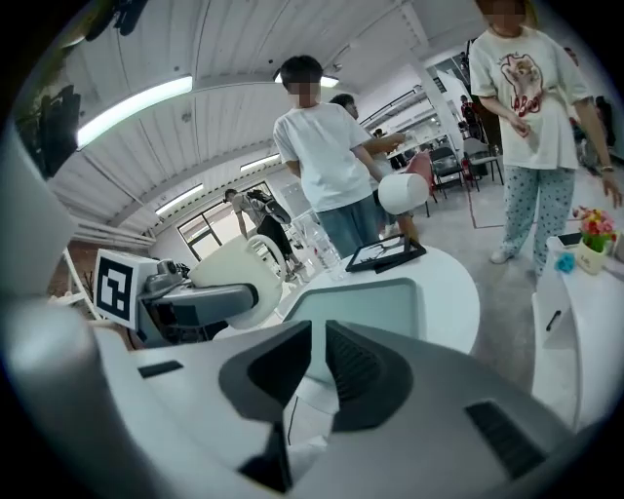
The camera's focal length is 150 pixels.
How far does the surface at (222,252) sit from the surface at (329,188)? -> Roughly 67.8 centimeters
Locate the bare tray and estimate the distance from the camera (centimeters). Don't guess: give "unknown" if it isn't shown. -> (381,298), 30.3 centimeters
